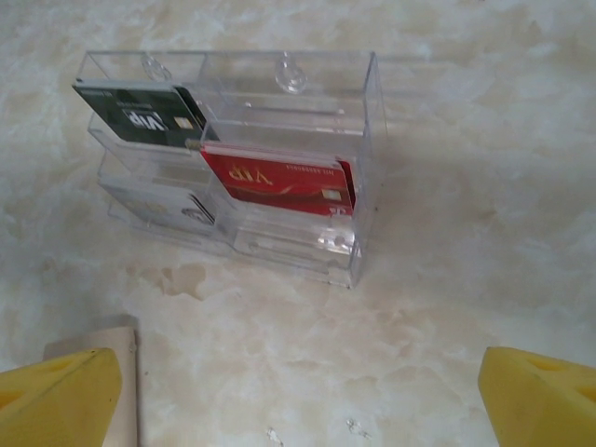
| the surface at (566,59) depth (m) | 0.248 |
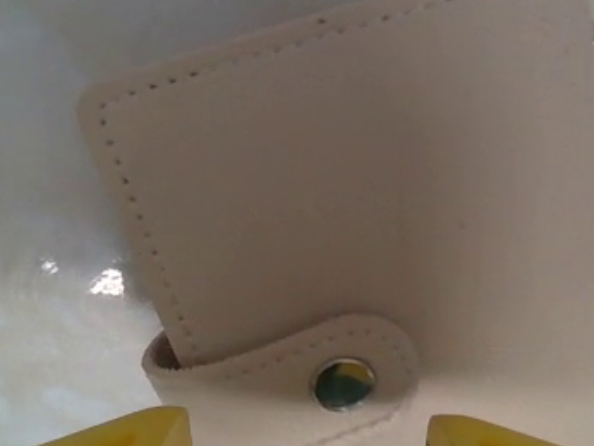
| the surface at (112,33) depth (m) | 0.105 |
